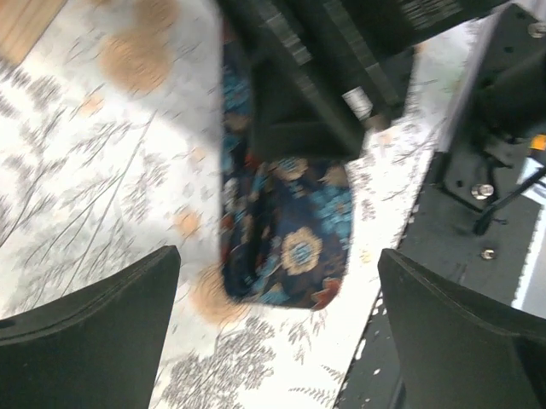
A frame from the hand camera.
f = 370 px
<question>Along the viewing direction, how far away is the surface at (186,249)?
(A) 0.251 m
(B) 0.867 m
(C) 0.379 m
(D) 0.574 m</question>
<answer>A</answer>
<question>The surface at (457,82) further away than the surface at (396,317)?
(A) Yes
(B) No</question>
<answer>A</answer>
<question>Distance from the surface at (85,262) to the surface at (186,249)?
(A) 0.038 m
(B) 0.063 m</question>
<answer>B</answer>
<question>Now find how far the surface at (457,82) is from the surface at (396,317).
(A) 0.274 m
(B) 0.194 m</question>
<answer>A</answer>
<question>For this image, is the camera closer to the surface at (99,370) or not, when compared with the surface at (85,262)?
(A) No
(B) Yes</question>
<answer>B</answer>
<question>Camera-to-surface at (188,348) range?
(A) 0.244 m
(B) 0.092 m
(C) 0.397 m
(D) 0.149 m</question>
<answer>A</answer>
